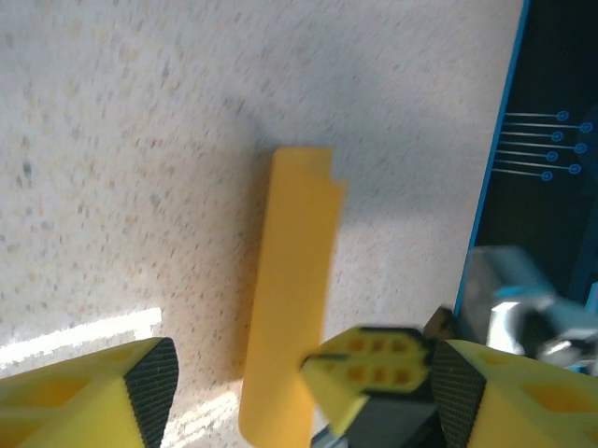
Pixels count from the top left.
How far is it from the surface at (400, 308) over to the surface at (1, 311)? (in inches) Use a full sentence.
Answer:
The real-world distance between the surface at (400, 308) and the surface at (1, 311) is approximately 18.3 inches.
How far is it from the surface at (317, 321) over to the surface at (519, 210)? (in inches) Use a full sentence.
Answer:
The real-world distance between the surface at (317, 321) and the surface at (519, 210) is approximately 26.4 inches.
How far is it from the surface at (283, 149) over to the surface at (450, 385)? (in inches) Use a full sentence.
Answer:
The real-world distance between the surface at (283, 149) and the surface at (450, 385) is approximately 8.6 inches.
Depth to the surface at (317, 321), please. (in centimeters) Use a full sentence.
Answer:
The surface at (317, 321) sits 20.4 centimeters from the camera.
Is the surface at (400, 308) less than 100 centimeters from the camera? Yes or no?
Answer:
yes
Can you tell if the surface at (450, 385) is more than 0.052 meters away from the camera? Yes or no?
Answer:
yes
